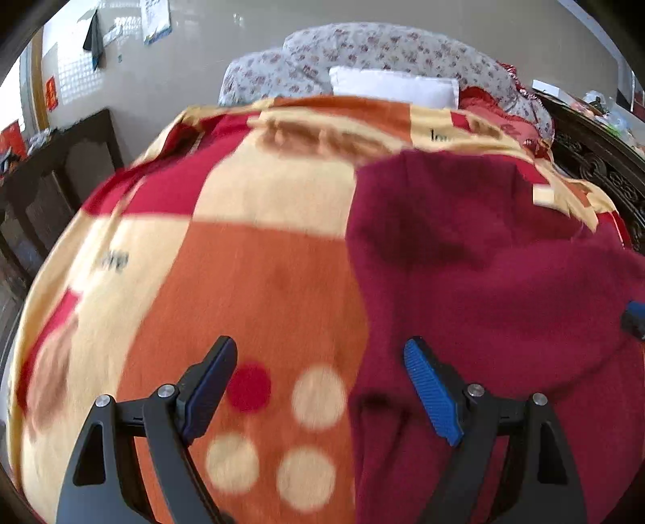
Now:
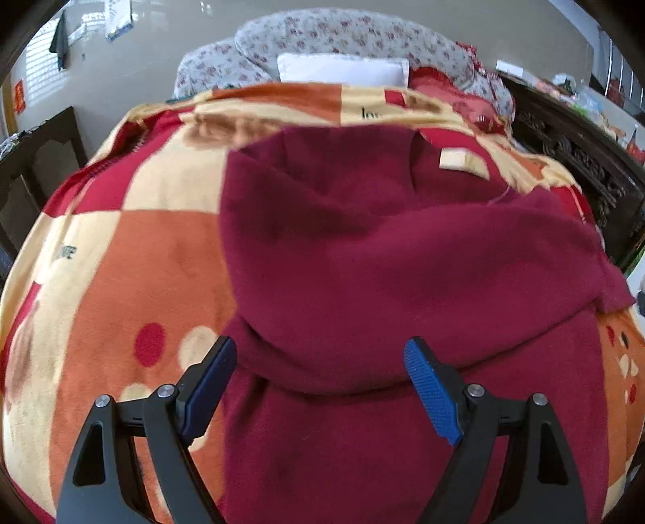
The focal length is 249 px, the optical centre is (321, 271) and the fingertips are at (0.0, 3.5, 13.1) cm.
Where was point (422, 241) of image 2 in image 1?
[535, 277]
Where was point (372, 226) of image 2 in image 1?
[486, 258]
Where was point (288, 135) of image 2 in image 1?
[409, 158]
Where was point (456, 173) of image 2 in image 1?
[546, 210]
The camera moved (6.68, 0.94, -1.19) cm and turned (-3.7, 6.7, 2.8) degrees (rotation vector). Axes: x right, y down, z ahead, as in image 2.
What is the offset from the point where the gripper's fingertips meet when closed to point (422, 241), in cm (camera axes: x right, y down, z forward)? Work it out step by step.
Match in image 1: (535, 277)
Lens distortion: too large to triangulate
Depth ~ 15.6 cm
Right of the camera ~ 6.8 cm
Down from the camera ~ -2.0 cm
Offset = (right, down, depth) - fingertips = (6.8, -2.0, 15.6) - (0.0, 3.5, 13.1) = (6.8, -5.5, 2.5) cm
Is that point where the fingertips would close? no
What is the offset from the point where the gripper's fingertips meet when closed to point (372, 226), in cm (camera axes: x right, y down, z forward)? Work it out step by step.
Match in image 1: (486, 258)
Lens distortion: too large to triangulate
Depth ~ 17.9 cm
Right of the camera = (x - centre x) * depth / focal length = (372 - 321) * 17.9 / 249 = 3.7 cm
Down from the camera = (y - centre y) * depth / focal length = (226 - 271) * 17.9 / 249 = -3.2 cm
Offset = (right, down, depth) - fingertips = (3.7, -3.2, 17.9) - (0.0, 3.5, 13.1) = (3.7, -6.7, 4.8) cm
Is that point where the fingertips would close? no
